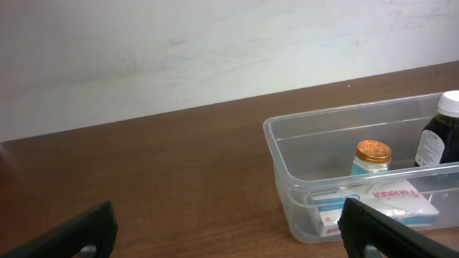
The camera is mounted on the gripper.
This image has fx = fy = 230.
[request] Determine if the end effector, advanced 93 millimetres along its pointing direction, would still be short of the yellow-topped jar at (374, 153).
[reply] Yep.
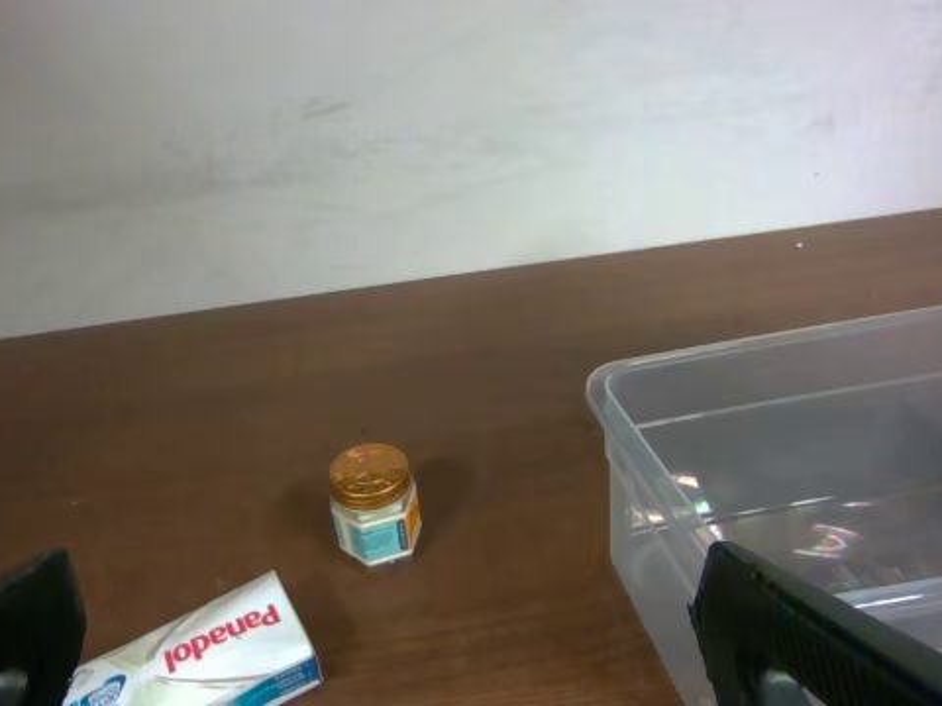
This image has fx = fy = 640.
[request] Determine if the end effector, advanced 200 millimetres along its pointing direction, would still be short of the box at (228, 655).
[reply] Nope.
